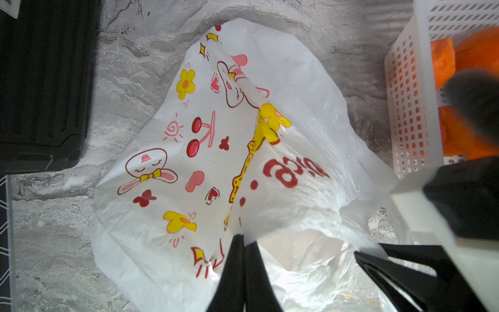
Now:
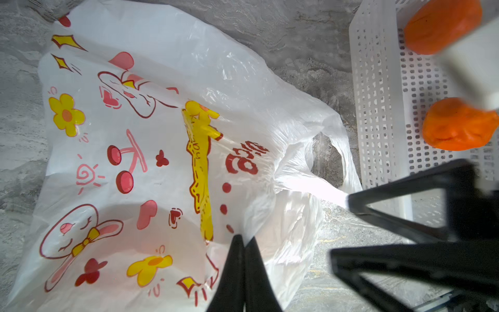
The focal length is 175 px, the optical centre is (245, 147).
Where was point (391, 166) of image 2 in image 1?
hidden
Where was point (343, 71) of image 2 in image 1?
[377, 98]
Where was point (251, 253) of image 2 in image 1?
on the gripper
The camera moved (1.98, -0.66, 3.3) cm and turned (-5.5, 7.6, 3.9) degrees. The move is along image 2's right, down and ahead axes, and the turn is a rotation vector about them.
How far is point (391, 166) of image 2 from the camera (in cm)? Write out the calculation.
Match in image 1: hidden, so can't triangulate
Depth by eye: about 22.0 cm
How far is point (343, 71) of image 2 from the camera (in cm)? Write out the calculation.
Match in image 1: (377, 98)
Lens distortion: small
With the camera's turn undone = (377, 98) rotated by (5.5, -7.6, -3.9) degrees = (343, 77)
Disparity in y = 77 - 71 = 6 px, too small to triangulate
Depth by eye: about 28.4 cm
